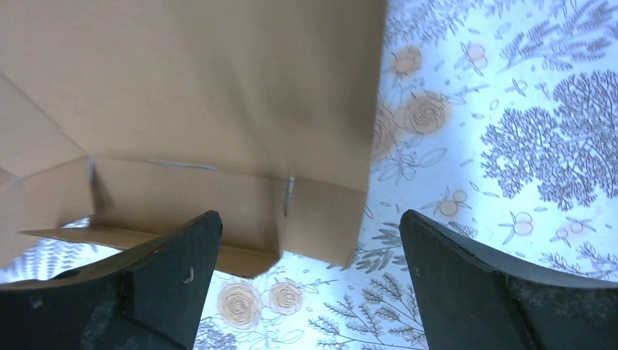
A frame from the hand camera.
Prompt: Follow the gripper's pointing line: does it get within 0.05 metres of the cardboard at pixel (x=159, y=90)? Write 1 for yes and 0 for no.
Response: 0

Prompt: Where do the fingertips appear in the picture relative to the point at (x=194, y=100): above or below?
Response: Below.

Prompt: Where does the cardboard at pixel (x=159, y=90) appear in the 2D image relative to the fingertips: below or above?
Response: Above.

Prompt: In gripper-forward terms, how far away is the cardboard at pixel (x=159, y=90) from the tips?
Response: About 75 millimetres.

